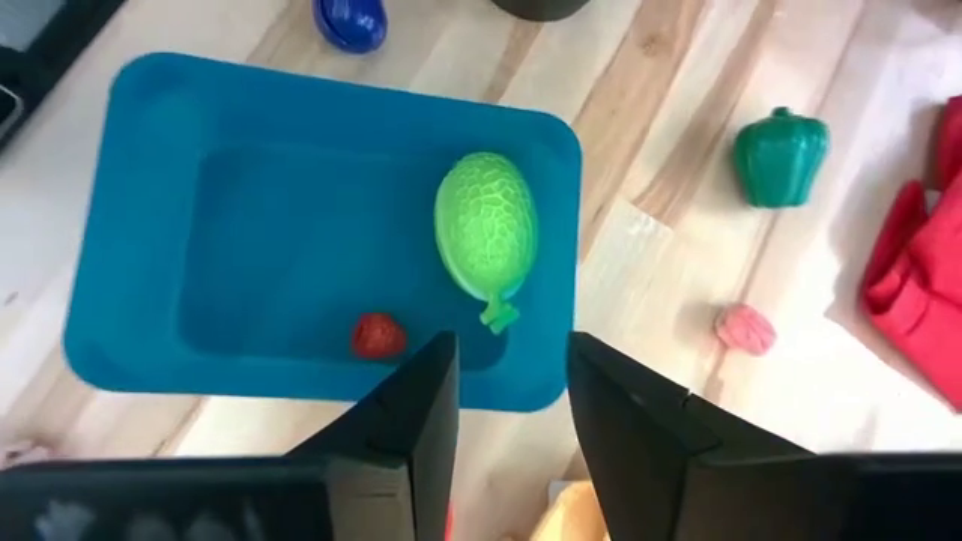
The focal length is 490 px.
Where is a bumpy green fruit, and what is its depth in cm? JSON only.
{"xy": [487, 227], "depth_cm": 21.9}
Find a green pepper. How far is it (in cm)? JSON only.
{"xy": [782, 158], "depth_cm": 26.8}
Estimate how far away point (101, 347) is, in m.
0.18
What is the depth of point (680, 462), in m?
0.06
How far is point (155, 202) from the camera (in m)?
0.21
